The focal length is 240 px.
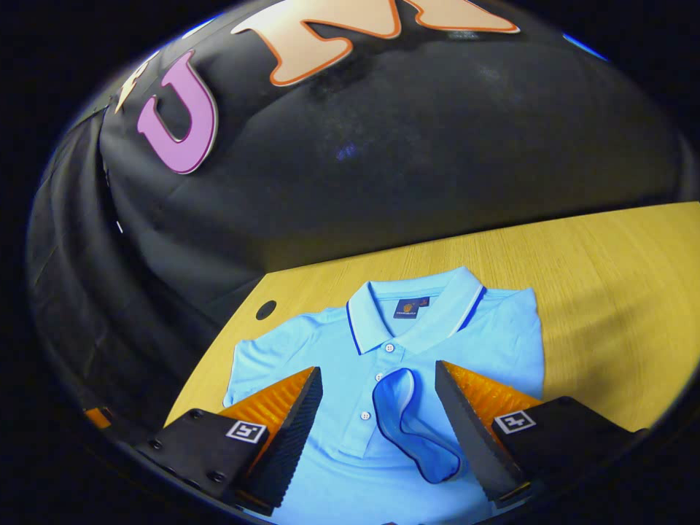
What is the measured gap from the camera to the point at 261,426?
0.066 meters

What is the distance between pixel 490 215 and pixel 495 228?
0.094ft

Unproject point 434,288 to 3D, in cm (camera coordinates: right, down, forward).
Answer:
(9.8, 3.4, 25.7)

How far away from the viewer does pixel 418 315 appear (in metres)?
0.248

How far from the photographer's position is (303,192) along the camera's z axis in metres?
0.342

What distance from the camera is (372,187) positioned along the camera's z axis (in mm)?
306

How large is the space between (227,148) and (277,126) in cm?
10.9

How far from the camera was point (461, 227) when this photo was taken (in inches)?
12.04

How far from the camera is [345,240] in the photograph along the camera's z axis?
1.287ft

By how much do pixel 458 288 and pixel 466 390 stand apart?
15.6 centimetres

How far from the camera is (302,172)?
1.041 ft

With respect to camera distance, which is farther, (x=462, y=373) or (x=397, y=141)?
(x=397, y=141)

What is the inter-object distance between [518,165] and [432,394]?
12.08 inches

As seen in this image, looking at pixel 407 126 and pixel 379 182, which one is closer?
pixel 407 126

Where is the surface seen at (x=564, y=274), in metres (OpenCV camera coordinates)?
(0.227, 0.013, 0.171)

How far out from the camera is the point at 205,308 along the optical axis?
0.655 m

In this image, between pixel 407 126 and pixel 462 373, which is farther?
pixel 407 126

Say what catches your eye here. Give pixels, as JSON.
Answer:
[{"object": "table", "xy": [608, 277]}]
